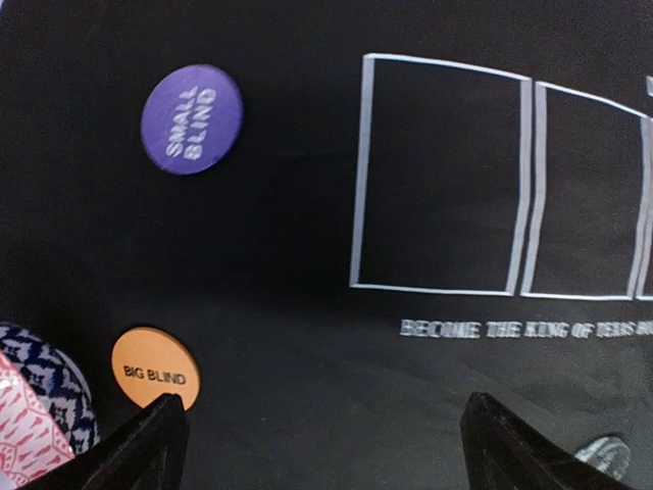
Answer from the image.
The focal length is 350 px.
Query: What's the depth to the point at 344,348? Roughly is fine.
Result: Somewhere near 14 centimetres.
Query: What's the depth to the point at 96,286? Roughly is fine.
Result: Somewhere near 15 centimetres.
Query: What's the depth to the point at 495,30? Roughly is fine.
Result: Somewhere near 12 centimetres.
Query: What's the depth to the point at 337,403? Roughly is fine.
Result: Somewhere near 15 centimetres.
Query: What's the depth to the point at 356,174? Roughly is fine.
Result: Somewhere near 13 centimetres.
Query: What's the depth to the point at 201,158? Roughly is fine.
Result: Somewhere near 13 centimetres.
